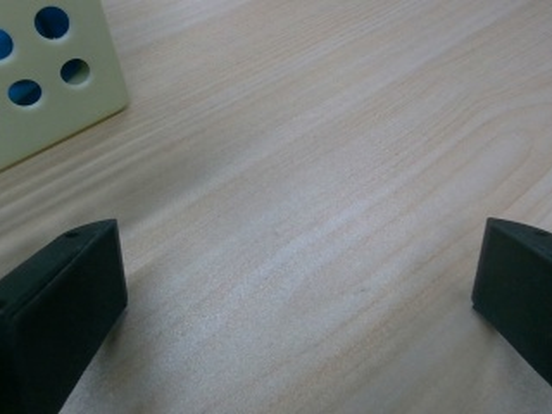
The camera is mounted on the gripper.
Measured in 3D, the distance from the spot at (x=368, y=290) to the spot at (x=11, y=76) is 0.11 metres.
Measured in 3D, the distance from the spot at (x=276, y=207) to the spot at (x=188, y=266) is 0.03 metres.
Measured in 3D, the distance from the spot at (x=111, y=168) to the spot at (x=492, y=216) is 0.12 metres.
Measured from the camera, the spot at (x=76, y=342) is 0.07 metres away.
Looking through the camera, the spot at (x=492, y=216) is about 0.11 metres away.
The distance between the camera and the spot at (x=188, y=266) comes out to 0.10 metres.
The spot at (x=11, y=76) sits 0.10 metres from the camera.
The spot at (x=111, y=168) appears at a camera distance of 0.12 metres.
